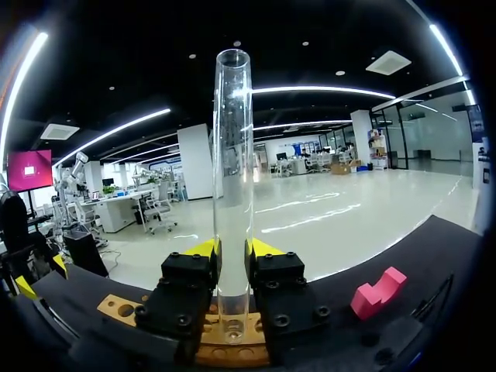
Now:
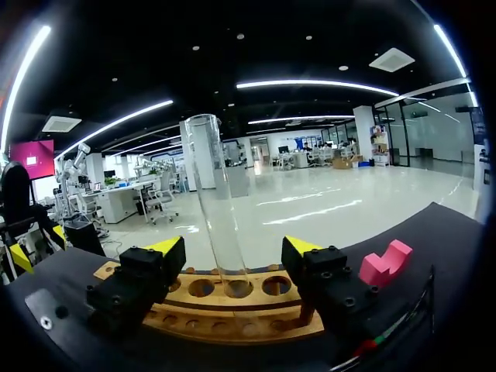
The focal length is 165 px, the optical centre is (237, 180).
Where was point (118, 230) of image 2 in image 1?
[117, 240]
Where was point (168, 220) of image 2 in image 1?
[167, 230]
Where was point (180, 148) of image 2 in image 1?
[178, 156]
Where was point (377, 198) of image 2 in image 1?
[376, 203]
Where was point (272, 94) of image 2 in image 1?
[269, 101]
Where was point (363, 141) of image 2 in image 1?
[360, 145]
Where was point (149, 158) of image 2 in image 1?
[148, 166]
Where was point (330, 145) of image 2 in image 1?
[328, 150]
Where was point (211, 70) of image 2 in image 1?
[208, 78]
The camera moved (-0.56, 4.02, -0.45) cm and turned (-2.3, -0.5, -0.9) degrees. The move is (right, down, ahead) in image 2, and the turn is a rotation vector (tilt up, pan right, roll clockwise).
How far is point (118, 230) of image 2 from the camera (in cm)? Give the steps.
Match in image 1: (117, 240)
Lens distortion: too large to triangulate
Depth ~ 234.3 cm
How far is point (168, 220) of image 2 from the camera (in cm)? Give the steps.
Match in image 1: (167, 230)
Lens distortion: too large to triangulate
Depth ~ 281.0 cm
